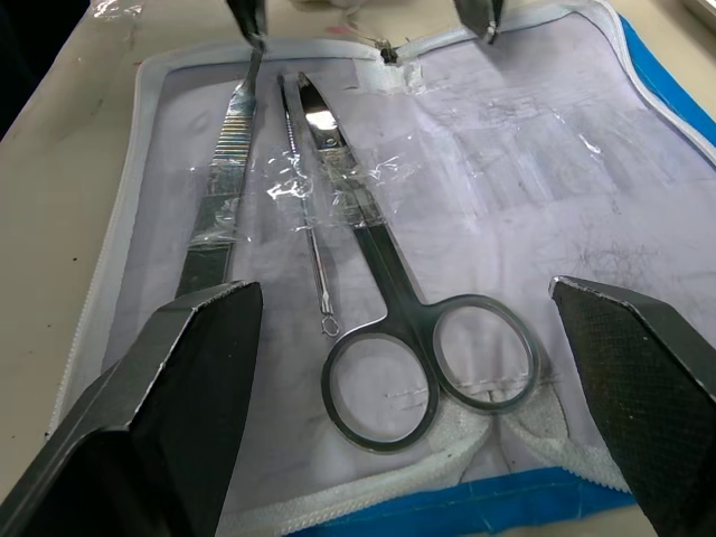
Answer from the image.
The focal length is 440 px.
The camera sees point (x=53, y=121) at a depth of 167 millimetres.
From the lens, the thin probe at (x=308, y=214) is about 127 millimetres away.
Point (x=179, y=60) sits 168 millimetres from the camera.
Relative to the camera, point (x=563, y=403) sits at a depth of 92 millimetres.
Point (x=368, y=487) and point (x=693, y=119) differ in depth, and the closer of them is point (x=368, y=487).
Along the camera's viewing axis, point (x=384, y=497) is 84 millimetres out.
Point (x=196, y=130) sits 152 millimetres from the camera.
